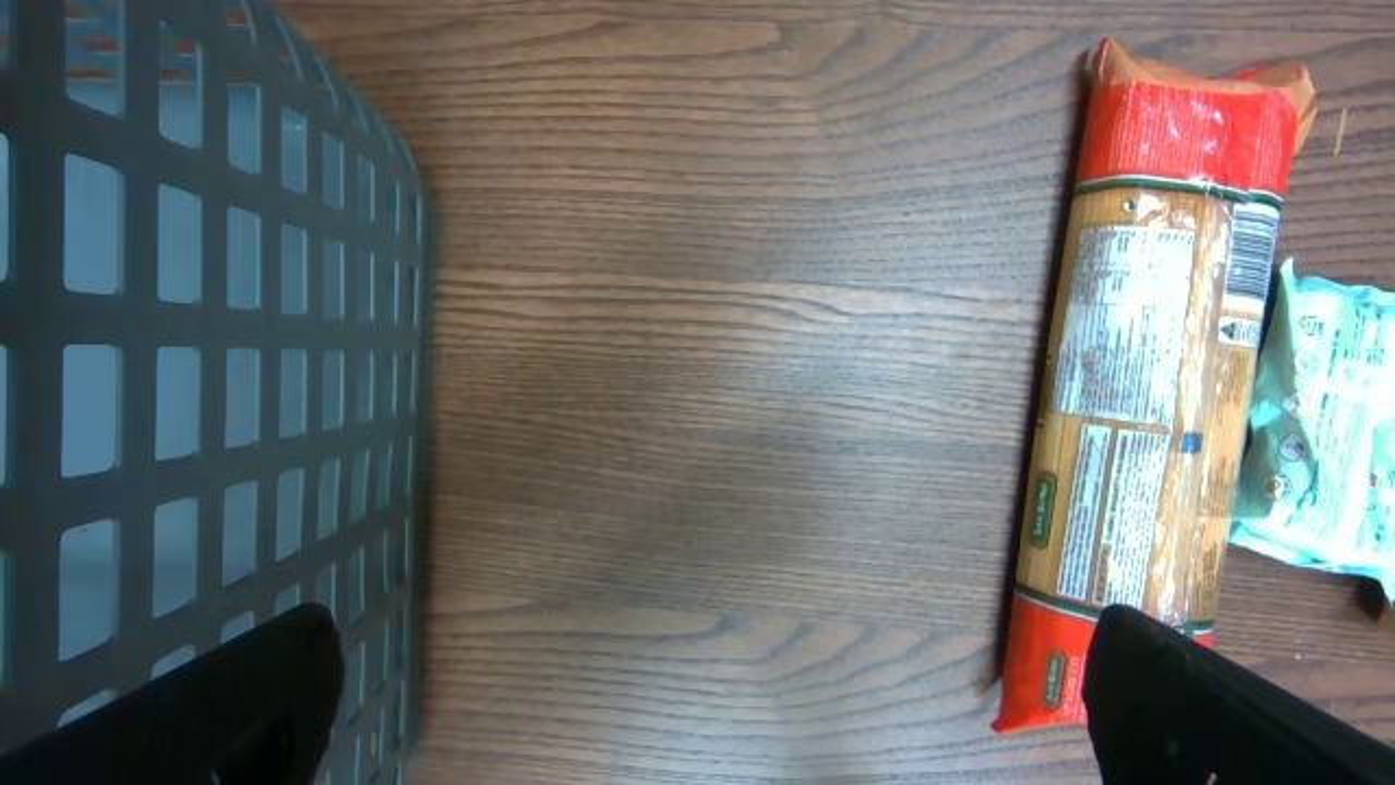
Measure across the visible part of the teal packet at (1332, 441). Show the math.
Actual size ~ 12.2 cm
Endpoints: (1311, 568), (1358, 286)
Size in pixels = sqrt((1358 - 1311)**2 + (568 - 286)**2) = 286 px
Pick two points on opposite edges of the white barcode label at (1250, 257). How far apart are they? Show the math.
Actual size ~ 4.4 cm
Endpoints: (1244, 309), (1258, 203)
Size in pixels = sqrt((1258 - 1244)**2 + (309 - 203)**2) = 107 px
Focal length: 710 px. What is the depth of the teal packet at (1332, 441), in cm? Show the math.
Distance from the camera = focal length * actual size / size in pixels = 710 * 12.2 / 286 = 30.3 cm
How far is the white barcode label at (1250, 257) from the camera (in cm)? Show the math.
Distance from the camera = focal length * actual size / size in pixels = 710 * 4.4 / 107 = 29.2 cm
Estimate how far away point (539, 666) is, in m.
0.36
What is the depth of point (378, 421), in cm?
28.9
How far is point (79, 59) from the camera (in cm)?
13.8
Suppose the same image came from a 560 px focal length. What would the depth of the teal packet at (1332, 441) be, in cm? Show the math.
Distance from the camera = focal length * actual size / size in pixels = 560 * 12.2 / 286 = 23.9 cm
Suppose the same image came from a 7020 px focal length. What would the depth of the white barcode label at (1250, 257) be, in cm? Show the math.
Distance from the camera = focal length * actual size / size in pixels = 7020 * 4.4 / 107 = 288.7 cm
